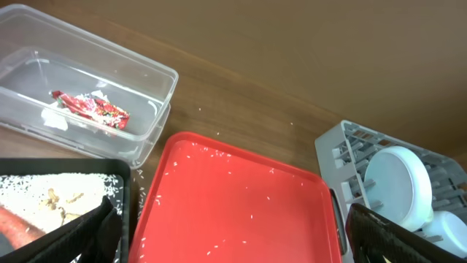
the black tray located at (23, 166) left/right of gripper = left
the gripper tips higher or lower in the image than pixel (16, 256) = higher
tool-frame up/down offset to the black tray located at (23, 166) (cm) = down by 13.0
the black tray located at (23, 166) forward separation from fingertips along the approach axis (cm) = 22.1
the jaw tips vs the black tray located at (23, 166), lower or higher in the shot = lower
